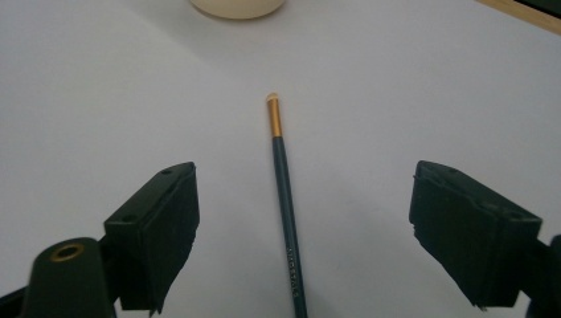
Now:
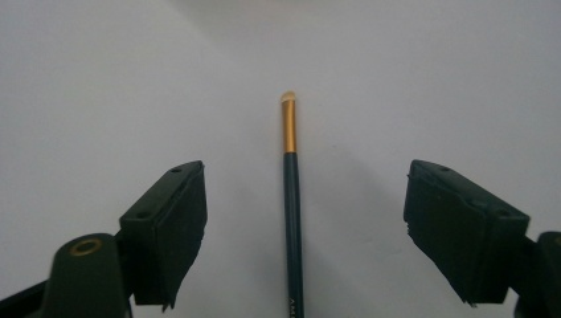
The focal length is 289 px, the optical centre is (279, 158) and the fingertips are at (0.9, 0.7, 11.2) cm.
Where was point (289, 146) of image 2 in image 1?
[276, 132]
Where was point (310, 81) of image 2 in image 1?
[290, 85]
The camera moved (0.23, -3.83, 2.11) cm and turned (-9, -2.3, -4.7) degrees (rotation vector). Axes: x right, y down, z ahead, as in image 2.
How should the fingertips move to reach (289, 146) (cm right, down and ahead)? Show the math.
Match in image 1: (276, 132)
Lens distortion: small
With the camera's turn undone = (276, 132) rotated by (9, 2.3, 4.7) degrees = (292, 86)
Disparity in y = 86 - 146 = -60 px
Pixels from centre = 86 - 158 = -72 px
Depth = (focal length · move down - pixels from centre · move ahead) / disparity = (289 · (-3.83) - (-72) · 2.11) / (-60) = (-1106.87 - (-151.92)) / (-60) = -954.95 / (-60) = 15.9 cm
Right of the camera = (x - centre x) · depth / focal length = (289 - 279) · 15.9 / 289 = 0.6 cm
Down from the camera = (y - centre y) · depth / focal length = (146 - 158) · 15.9 / 289 = -0.7 cm
From the fingertips = (right, down, depth) - fingertips = (0.6, -0.7, 15.9) - (0.9, 0.7, 11.2) = (-0.3, -1.4, 4.7) cm
If I closed now, would that point be between the fingertips? no
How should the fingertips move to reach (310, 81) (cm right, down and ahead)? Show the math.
Match in image 1: (290, 85)
Lens distortion: small
With the camera's turn undone = (290, 85) rotated by (9, 2.3, 4.7) degrees = (311, 36)
Disparity in y = 36 - 81 = -45 px
Pixels from centre = 36 - 158 = -122 px
Depth = (focal length · move down - pixels from centre · move ahead) / disparity = (289 · (-3.83) - (-122) · 2.11) / (-45) = (-1106.87 - (-257.42)) / (-45) = -849.45 / (-45) = 18.9 cm
Right of the camera = (x - centre x) · depth / focal length = (310 - 279) · 18.9 / 289 = 2.0 cm
Down from the camera = (y - centre y) · depth / focal length = (81 - 158) · 18.9 / 289 = -5.0 cm
From the fingertips = (right, down, depth) - fingertips = (2.0, -5.0, 18.9) - (0.9, 0.7, 11.2) = (1.1, -5.7, 7.7) cm
If I closed now, would that point be between the fingertips? no
